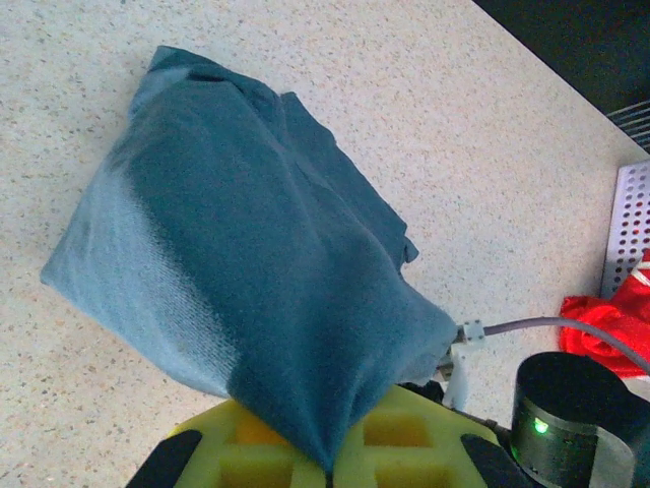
Operator: For this image, determine the depth of the point at column 73, row 118.
Robot: Roughly 0.291 metres from the viewpoint.
Operator: How much farther away does the point at column 426, row 291 sit than the point at column 26, row 139?
Robot: Around 0.156 metres deeper.
Operator: How much distance separates the camera from the point at column 626, row 404?
Robot: Looks like 0.210 metres.
Operator: how far is it the point at column 75, row 313 to the point at column 54, row 97
Robot: About 0.159 metres, straight-line.
